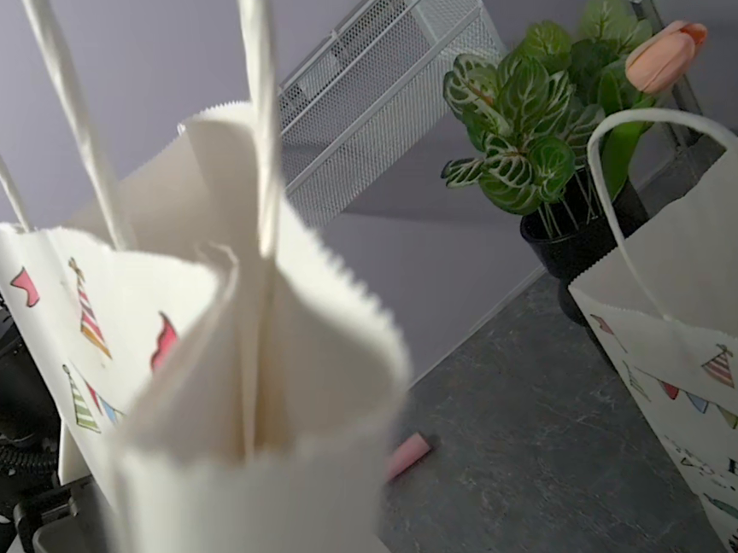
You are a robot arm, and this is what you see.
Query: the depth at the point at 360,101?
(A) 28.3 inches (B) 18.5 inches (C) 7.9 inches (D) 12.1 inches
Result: A
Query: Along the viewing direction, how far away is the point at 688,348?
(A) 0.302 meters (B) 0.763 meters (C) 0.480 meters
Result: A
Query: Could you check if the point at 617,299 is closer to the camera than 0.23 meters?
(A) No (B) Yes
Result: A
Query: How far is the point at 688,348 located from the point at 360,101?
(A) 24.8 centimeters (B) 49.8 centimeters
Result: B
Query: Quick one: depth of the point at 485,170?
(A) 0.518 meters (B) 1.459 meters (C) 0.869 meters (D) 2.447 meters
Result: A
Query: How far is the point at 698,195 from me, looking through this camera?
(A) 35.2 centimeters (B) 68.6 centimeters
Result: A
